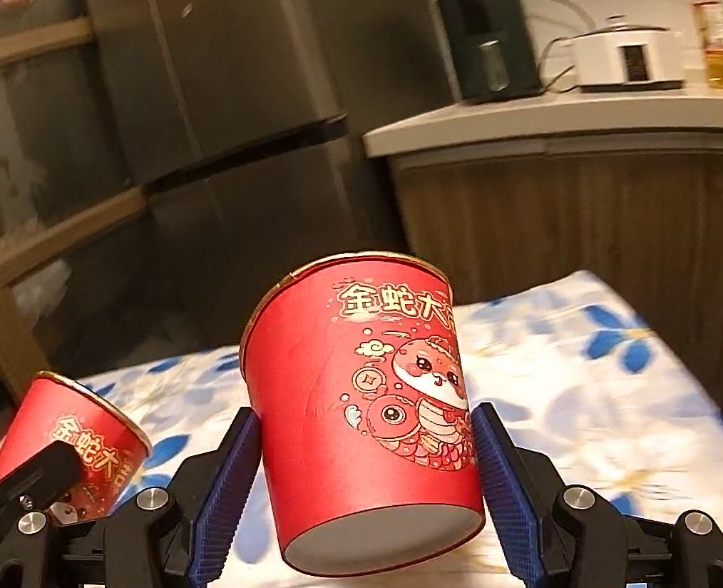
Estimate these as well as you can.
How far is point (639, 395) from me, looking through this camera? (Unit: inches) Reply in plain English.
I'd estimate 10.0 inches.

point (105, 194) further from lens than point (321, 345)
yes

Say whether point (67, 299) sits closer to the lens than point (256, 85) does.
no

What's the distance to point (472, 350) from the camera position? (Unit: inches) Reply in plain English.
14.7 inches or so.

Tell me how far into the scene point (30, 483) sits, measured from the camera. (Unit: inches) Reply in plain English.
I'd say 4.2 inches.

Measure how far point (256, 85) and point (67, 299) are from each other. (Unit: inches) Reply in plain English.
32.1 inches

